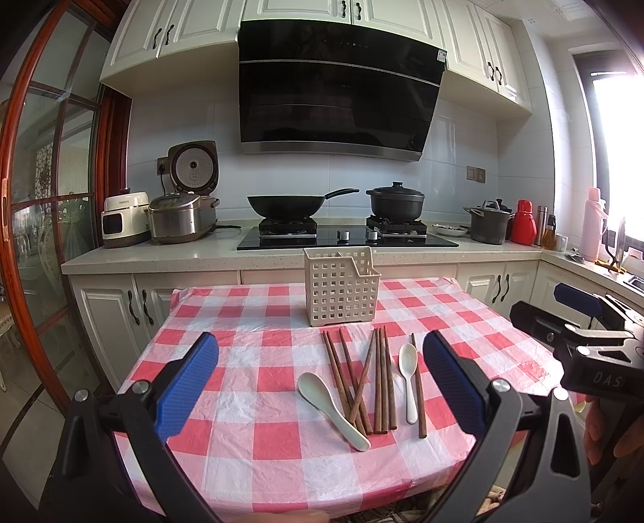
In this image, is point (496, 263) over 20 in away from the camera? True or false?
True
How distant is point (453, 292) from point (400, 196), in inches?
The distance is about 17.1 in.
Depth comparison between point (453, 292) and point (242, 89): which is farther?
My answer is point (242, 89).
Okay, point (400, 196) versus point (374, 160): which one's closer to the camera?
It looks like point (400, 196) is nearer.
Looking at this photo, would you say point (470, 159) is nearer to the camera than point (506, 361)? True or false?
False
